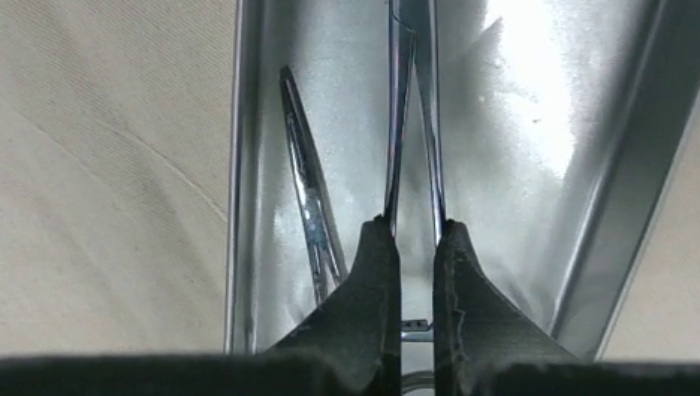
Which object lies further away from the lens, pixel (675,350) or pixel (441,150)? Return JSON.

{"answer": "pixel (675,350)"}

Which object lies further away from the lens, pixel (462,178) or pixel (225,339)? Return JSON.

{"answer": "pixel (225,339)"}

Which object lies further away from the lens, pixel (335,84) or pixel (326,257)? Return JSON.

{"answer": "pixel (326,257)"}

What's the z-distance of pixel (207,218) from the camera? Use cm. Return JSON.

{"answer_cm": 17.1}

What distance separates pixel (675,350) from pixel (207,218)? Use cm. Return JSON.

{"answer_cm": 14.0}

